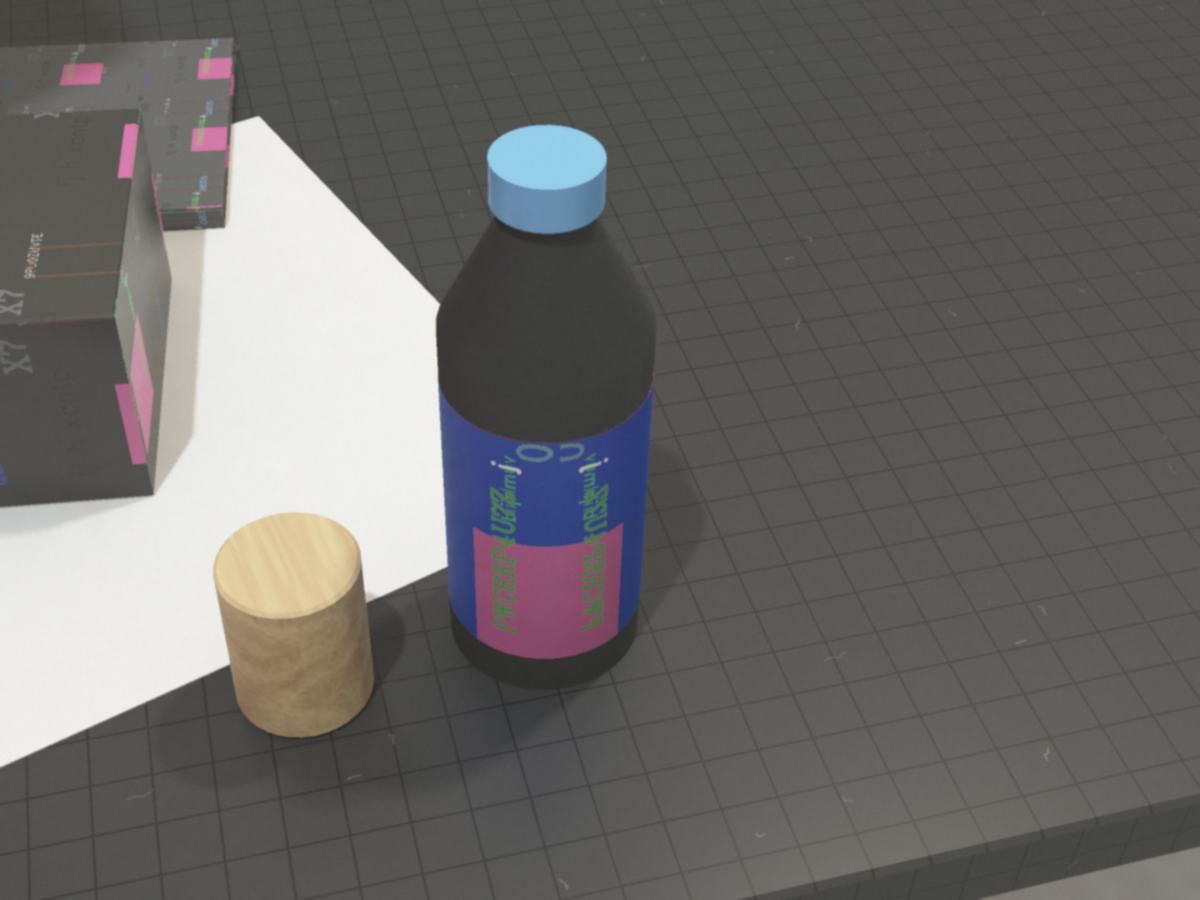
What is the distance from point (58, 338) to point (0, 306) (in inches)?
0.80

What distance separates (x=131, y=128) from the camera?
593 millimetres

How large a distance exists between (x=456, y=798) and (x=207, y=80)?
0.411m

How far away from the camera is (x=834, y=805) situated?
48.0cm

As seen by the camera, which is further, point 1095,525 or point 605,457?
point 1095,525

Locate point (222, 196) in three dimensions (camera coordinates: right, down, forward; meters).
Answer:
(-0.158, -0.106, 0.684)

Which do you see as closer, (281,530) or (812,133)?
(281,530)

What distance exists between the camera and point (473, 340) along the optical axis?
0.430m

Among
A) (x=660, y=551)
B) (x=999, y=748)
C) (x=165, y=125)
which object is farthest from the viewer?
(x=165, y=125)

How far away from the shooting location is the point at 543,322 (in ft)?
1.384

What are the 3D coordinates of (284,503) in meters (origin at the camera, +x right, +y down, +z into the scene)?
(-0.109, 0.018, 0.565)

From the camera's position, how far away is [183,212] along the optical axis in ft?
2.221

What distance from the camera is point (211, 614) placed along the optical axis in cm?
52.7

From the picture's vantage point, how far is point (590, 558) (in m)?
0.473

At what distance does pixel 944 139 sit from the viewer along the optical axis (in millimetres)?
753

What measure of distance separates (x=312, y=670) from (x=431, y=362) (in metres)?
0.181

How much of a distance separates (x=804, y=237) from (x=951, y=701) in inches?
9.81
